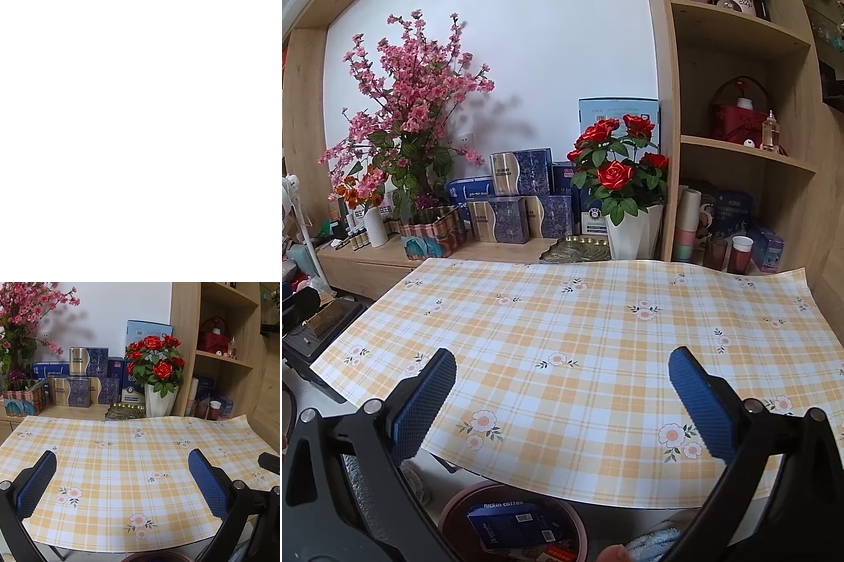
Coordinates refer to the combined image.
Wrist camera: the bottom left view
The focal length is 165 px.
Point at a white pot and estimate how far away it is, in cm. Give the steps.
Pixel: (160, 403)
Opposite edges: (145, 400), (174, 402)
Size in pixels = sqrt((174 - 145)^2 + (402 - 400)^2) = 29 px
Actual size ≈ 14.3 cm
Depth = focal length * actual size / size in pixels = 165 * 14.3 / 29 = 81.4 cm
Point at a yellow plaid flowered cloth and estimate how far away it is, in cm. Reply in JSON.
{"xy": [122, 467], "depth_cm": 47.7}
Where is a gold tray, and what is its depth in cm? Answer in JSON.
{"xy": [125, 411], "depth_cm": 92.1}
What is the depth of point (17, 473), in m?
0.38
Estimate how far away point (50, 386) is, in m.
0.89
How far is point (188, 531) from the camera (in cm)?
26.7
